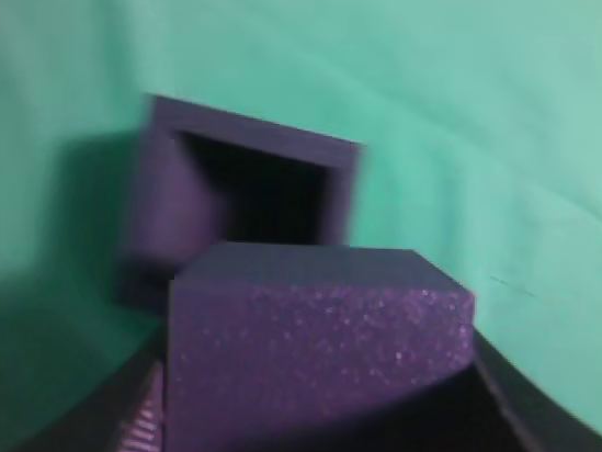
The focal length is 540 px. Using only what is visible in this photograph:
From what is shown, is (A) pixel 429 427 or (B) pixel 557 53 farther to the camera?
(B) pixel 557 53

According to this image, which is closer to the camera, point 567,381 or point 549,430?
point 549,430

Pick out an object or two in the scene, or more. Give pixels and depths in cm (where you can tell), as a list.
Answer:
- cube groove (162, 206)
- cube block (315, 349): 9.0 cm

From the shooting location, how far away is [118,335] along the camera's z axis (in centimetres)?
29.1

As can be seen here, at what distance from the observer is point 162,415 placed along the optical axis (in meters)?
0.088

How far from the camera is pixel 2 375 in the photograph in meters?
0.297

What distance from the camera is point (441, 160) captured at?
0.894 feet

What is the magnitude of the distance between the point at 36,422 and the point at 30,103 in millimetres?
170

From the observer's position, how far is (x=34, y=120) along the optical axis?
29.0 centimetres

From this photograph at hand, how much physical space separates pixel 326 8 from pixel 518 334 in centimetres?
19.3

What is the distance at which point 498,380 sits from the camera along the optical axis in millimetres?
90

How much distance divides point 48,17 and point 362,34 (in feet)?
0.543

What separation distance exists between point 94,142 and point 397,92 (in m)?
0.161

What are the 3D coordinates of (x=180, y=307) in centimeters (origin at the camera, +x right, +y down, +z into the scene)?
(-2.0, 1.3, 9.0)

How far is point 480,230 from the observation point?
0.272 meters

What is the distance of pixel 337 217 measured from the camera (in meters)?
0.199

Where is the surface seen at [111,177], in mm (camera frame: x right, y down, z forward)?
(-100, -26, 288)
